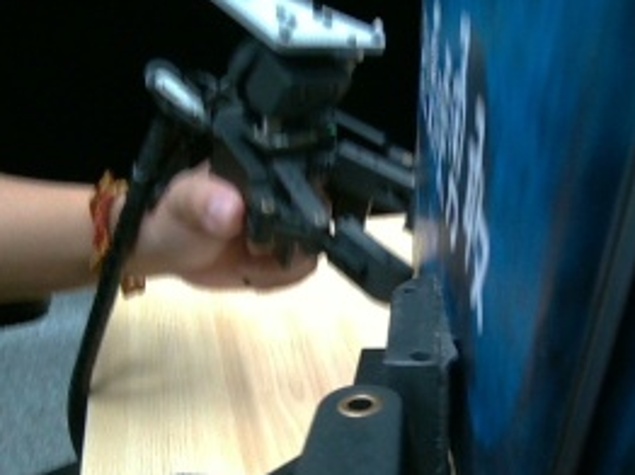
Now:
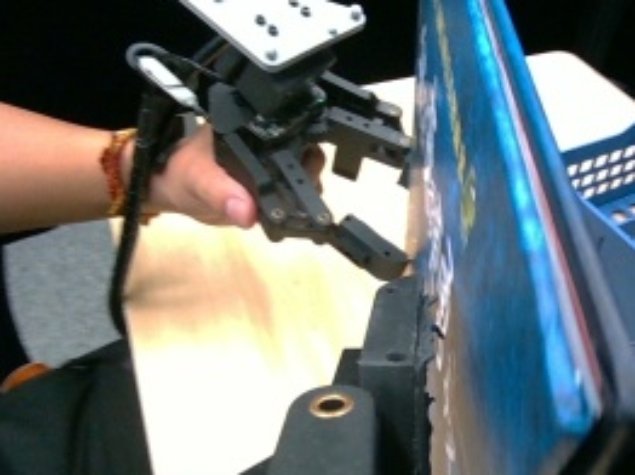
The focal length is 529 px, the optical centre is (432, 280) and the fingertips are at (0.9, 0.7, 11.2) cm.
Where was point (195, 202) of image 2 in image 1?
[179, 228]
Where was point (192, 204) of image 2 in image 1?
[176, 234]
